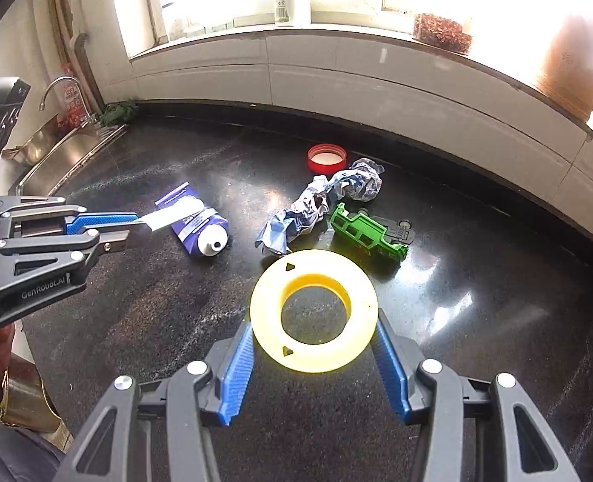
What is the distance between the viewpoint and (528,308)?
0.191 metres

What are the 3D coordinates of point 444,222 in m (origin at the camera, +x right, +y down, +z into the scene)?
(0.171, -0.024, 0.269)

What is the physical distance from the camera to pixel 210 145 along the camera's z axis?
39.9 cm

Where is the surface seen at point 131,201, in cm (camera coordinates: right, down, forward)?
(-25.1, -6.3, 33.6)

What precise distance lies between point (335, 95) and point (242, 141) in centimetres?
16.4

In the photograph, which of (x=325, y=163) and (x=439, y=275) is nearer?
(x=439, y=275)

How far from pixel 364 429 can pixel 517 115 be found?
355 millimetres

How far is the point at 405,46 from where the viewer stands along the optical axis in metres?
0.217

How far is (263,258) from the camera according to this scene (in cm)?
25.6

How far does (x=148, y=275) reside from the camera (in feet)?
0.829

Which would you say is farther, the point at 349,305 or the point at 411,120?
the point at 411,120

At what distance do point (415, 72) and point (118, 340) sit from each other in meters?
0.440

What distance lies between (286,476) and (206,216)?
26.4 cm

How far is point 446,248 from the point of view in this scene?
0.247m

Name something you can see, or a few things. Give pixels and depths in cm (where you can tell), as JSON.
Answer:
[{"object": "yellow spool", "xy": [313, 310], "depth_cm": 21.9}, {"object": "steel sink", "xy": [58, 153]}]

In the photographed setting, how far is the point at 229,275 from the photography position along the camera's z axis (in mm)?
247

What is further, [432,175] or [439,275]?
[432,175]

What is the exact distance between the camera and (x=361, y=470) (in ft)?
0.436
